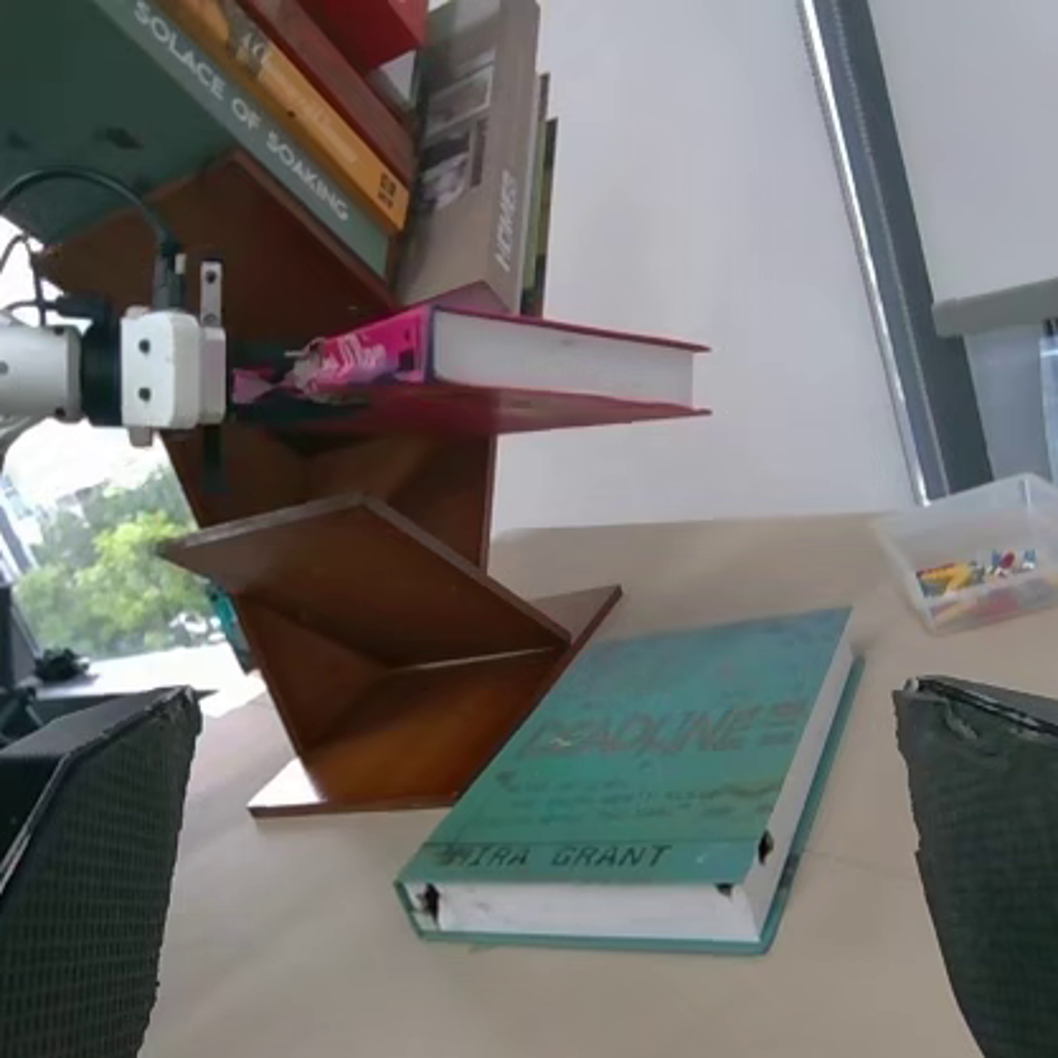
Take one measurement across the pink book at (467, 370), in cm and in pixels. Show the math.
Physical size ≈ 19.6 cm
Opposite edges: (293, 370), (691, 370)
Size in pixels = 691 - 293 = 398 px
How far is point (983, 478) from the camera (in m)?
0.874
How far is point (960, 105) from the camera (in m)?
0.780
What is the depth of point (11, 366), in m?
0.434
